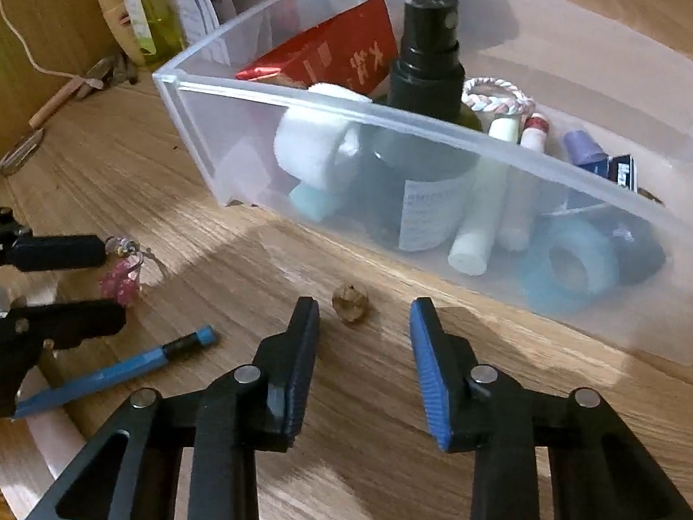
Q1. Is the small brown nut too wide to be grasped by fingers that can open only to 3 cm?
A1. no

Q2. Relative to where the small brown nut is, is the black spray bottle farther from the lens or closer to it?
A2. closer

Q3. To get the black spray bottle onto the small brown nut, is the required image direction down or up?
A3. down

